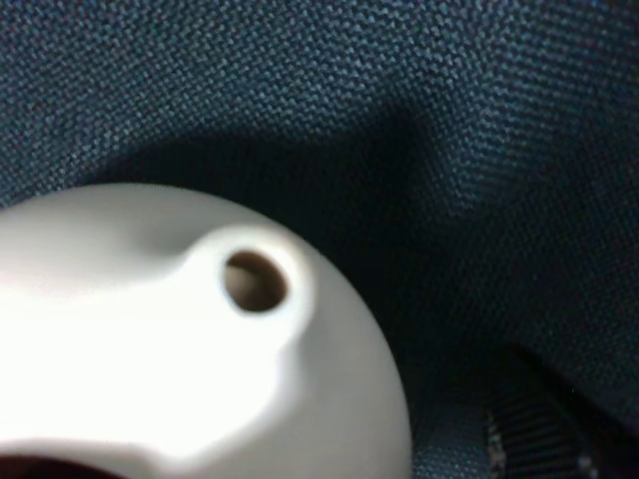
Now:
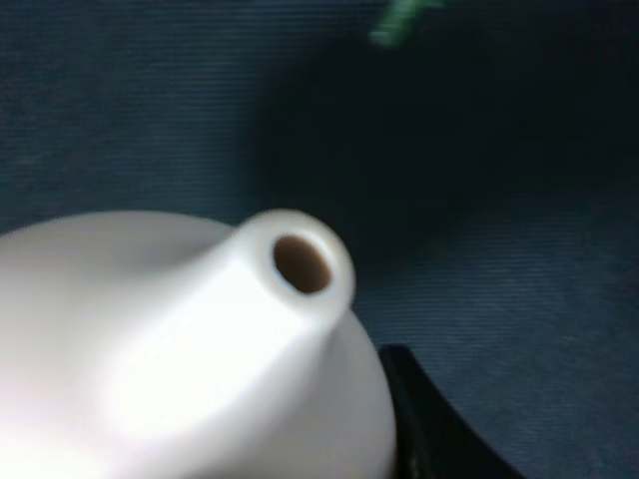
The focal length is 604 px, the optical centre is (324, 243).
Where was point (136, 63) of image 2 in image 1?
out of view
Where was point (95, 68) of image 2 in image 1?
out of view
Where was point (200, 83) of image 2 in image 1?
out of view
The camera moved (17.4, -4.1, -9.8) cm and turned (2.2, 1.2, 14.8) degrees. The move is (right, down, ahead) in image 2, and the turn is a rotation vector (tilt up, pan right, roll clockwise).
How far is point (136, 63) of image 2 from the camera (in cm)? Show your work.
Match in image 1: out of view, so can't triangulate
Depth by eye ≈ 19.2 cm
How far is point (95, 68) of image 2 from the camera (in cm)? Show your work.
Match in image 1: out of view, so can't triangulate
Depth by eye ≈ 19.2 cm
